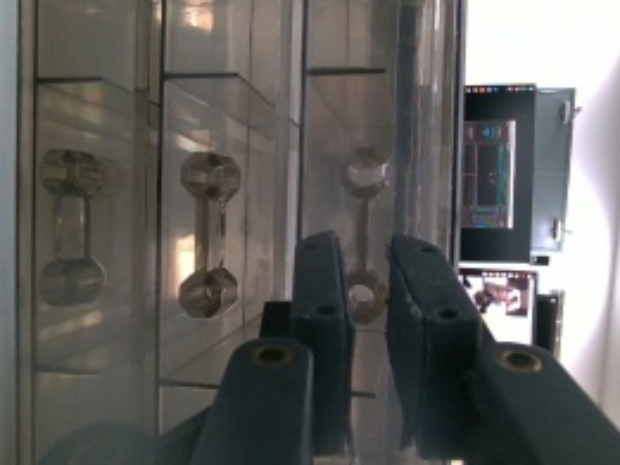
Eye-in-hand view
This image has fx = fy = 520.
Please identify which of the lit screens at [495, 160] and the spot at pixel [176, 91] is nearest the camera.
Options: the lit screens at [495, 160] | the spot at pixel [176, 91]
the spot at pixel [176, 91]
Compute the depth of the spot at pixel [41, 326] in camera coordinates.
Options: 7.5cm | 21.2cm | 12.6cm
12.6cm
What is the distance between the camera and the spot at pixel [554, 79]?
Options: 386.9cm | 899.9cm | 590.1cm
386.9cm
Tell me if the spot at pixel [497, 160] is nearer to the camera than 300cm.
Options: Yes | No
Yes
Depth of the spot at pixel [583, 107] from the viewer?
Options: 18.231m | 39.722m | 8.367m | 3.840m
3.840m
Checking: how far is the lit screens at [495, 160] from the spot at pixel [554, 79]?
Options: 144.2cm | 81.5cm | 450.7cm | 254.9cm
254.9cm
